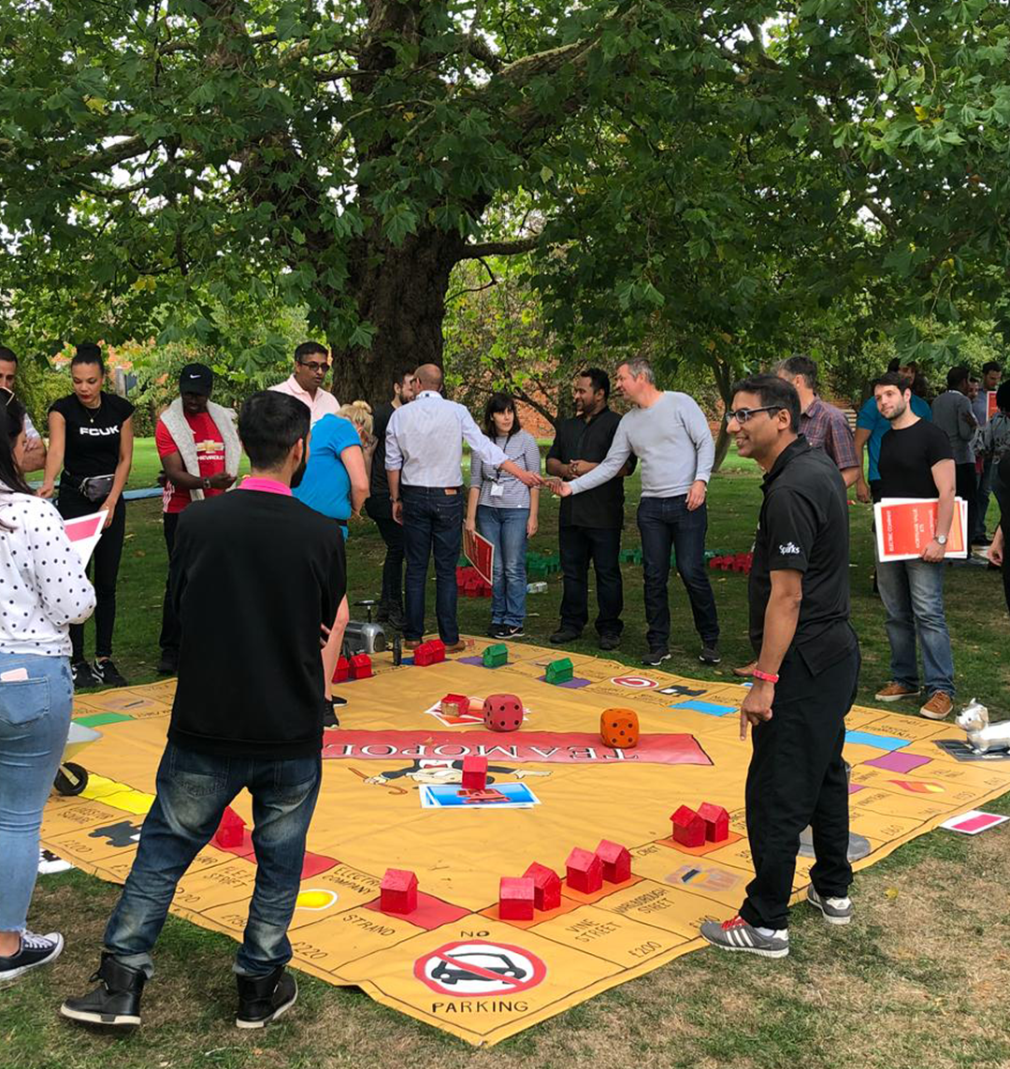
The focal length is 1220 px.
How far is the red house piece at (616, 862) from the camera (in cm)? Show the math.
Endpoints: (613, 842), (613, 884)
Actual size ≈ 17.1 cm
Apparent size = 884 − 842 = 42 px
Depth = focal length × actual size / apparent size = 1220 × 17.1 / 42 = 496.7 cm
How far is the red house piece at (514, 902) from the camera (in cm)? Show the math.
Endpoints: (516, 877), (516, 921)
Actual size ≈ 16.6 cm
Apparent size = 921 − 877 = 44 px
Depth = focal length × actual size / apparent size = 1220 × 16.6 / 44 = 460.3 cm
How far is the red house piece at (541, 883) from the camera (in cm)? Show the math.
Endpoints: (534, 862), (551, 910)
Actual size ≈ 19.5 cm
Apparent size = √((551 − 534)² + (910 − 862)²) = 51 px
Depth = focal length × actual size / apparent size = 1220 × 19.5 / 51 = 466.5 cm
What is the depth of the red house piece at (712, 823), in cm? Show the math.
Endpoints: (713, 804), (713, 843)
Actual size ≈ 17.6 cm
Apparent size = 843 − 804 = 39 px
Depth = focal length × actual size / apparent size = 1220 × 17.6 / 39 = 550.6 cm
